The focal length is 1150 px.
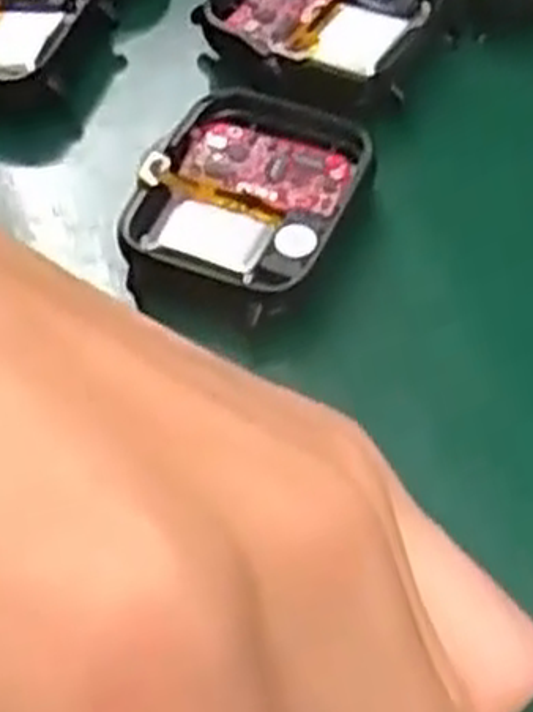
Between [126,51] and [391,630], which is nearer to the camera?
[391,630]

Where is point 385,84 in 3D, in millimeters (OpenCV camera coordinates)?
(23, -51, 224)

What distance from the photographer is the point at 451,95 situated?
0.232 m

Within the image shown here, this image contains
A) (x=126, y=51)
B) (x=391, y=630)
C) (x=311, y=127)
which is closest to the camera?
(x=391, y=630)

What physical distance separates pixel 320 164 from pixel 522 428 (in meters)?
0.073

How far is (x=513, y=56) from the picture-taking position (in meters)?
0.238

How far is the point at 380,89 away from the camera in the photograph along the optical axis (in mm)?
225

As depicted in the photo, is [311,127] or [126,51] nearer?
[311,127]

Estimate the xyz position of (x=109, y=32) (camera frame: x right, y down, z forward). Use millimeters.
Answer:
(-32, -65, 243)

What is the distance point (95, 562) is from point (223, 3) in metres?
0.169

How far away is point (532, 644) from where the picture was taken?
0.146 m

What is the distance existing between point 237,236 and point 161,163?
21mm

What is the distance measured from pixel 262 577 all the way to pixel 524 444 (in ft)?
0.502

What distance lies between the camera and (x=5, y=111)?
0.231 metres

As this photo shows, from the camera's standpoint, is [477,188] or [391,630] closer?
[391,630]

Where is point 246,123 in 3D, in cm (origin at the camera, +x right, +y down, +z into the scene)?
(-0.4, -4.3, 22.1)

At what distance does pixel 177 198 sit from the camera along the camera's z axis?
21.2cm

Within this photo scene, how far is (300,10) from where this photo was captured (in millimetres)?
239

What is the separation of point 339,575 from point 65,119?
149 mm

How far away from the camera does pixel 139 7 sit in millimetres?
250

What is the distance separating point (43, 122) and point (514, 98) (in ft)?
0.306

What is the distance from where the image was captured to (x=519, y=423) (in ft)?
0.801

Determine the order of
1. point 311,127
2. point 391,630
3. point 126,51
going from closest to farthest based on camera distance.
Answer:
point 391,630 → point 311,127 → point 126,51
